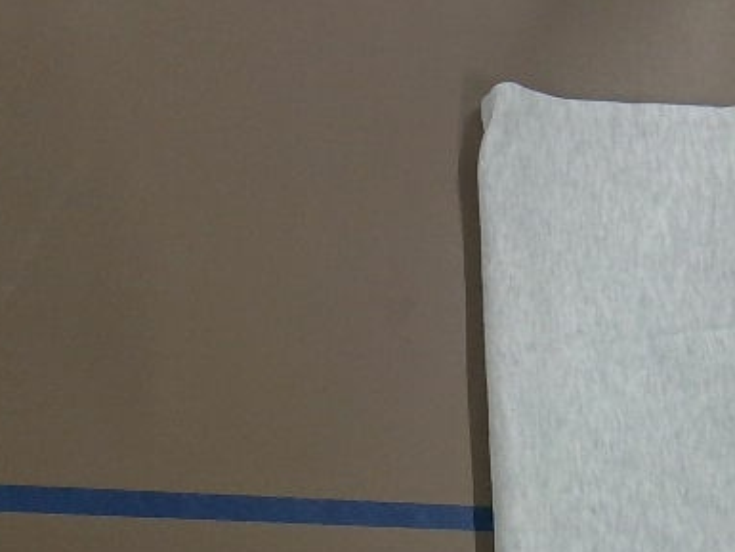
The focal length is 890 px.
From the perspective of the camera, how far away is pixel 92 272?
0.36 m

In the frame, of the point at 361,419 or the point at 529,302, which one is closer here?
the point at 361,419

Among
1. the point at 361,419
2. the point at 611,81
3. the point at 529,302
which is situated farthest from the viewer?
the point at 611,81

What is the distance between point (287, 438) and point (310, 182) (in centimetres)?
10.9

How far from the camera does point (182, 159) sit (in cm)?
37.6

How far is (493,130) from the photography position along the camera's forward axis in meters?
0.40

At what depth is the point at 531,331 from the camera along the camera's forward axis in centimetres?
37.8

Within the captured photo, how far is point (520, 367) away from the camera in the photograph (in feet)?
1.22

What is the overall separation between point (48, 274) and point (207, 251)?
6.1 centimetres

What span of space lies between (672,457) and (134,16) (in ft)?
0.97

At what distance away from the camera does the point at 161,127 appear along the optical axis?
0.38 metres

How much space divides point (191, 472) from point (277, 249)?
0.319ft

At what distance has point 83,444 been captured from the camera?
0.34m

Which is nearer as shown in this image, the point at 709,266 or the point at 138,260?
the point at 138,260

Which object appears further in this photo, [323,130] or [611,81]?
[611,81]

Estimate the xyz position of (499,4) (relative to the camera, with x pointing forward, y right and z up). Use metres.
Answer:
(0.424, 0.062, 0.126)

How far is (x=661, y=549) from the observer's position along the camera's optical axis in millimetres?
360

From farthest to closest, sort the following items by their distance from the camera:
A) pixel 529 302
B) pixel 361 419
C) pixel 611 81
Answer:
1. pixel 611 81
2. pixel 529 302
3. pixel 361 419

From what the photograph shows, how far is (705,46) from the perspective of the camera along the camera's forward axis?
0.44 m

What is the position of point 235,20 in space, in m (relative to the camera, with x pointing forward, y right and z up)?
(0.399, -0.057, 0.110)

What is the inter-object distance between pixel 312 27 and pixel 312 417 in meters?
0.17

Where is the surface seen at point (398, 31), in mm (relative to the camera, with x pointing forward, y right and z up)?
(411, 14, 109)

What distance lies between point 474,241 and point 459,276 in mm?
17
